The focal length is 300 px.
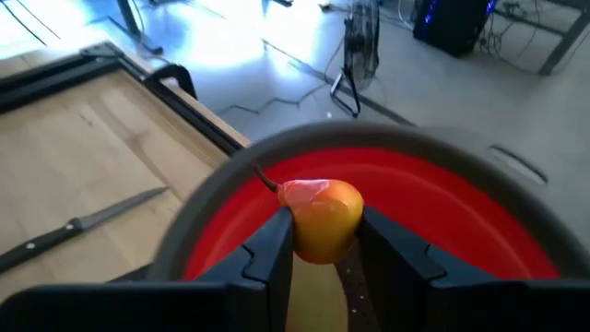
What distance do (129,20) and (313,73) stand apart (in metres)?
1.503

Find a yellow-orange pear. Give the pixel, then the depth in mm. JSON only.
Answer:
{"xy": [321, 219], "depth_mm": 100}

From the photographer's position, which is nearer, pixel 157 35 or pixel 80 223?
pixel 80 223

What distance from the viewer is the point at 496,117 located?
6.270ft

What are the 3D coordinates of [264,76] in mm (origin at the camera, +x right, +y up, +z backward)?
(-258, 634, -2091)

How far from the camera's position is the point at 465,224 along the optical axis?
181mm

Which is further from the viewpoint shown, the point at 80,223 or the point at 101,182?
the point at 101,182

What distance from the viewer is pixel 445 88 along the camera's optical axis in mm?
2085

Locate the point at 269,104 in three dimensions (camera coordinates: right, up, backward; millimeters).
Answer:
(-197, 390, -1884)

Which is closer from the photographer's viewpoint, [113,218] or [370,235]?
[370,235]

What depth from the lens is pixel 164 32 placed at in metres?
2.417

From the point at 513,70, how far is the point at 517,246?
2753mm

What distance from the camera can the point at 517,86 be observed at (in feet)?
7.088

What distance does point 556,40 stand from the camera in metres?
2.552

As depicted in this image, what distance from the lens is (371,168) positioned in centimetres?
19.6

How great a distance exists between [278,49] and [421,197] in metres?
2.357

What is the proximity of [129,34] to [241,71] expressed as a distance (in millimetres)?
1034

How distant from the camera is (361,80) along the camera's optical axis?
1.791 m

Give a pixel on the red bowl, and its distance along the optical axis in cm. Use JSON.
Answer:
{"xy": [442, 212], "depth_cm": 18.8}
